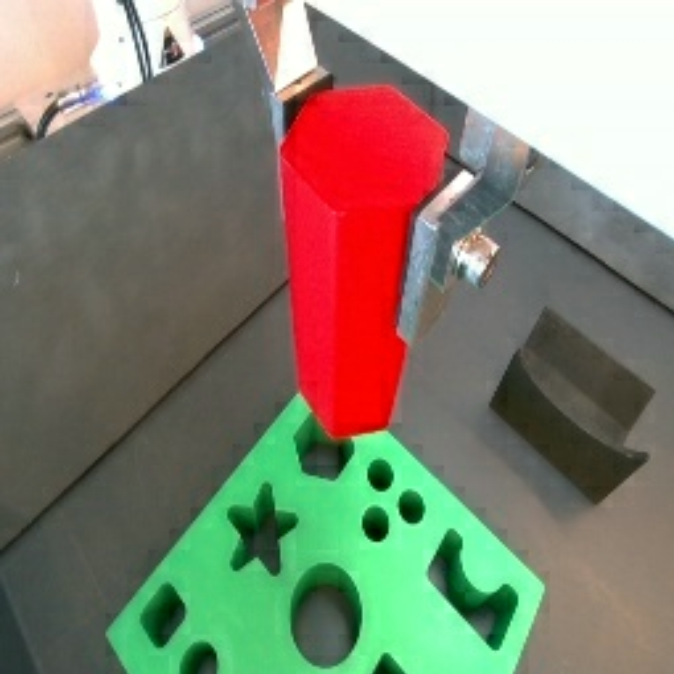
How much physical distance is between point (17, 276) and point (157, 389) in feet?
0.47

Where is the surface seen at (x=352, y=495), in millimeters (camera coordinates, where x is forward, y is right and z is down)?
(344, 13, 99)

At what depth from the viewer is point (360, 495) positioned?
344 mm

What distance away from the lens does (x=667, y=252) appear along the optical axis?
55.6 cm

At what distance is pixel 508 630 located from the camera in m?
0.30

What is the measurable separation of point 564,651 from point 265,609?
0.812 ft

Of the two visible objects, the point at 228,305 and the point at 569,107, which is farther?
the point at 228,305

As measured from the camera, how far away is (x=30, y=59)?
0.65 m

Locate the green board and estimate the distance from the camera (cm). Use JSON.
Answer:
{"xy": [228, 603], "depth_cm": 30.2}

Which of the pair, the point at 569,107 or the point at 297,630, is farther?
the point at 297,630

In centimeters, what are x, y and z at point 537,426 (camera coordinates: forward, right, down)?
(40.8, 19.7, 6.6)

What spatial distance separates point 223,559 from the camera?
0.32 m

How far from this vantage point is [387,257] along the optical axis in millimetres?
123

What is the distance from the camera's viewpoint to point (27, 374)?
1.122 ft

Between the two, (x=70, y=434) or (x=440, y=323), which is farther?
(x=440, y=323)

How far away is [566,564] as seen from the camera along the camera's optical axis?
0.37 metres

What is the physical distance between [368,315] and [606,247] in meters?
0.56

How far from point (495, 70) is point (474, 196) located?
35 millimetres
